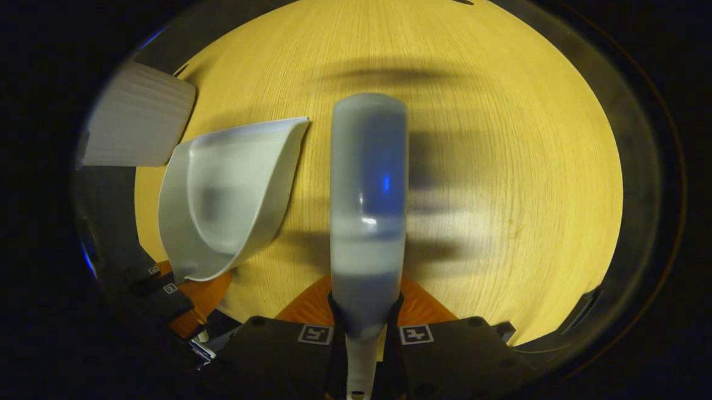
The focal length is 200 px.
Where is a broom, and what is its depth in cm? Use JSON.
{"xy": [368, 206], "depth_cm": 8.4}
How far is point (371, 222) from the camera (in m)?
0.085
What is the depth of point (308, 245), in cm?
15.2
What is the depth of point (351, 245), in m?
0.087
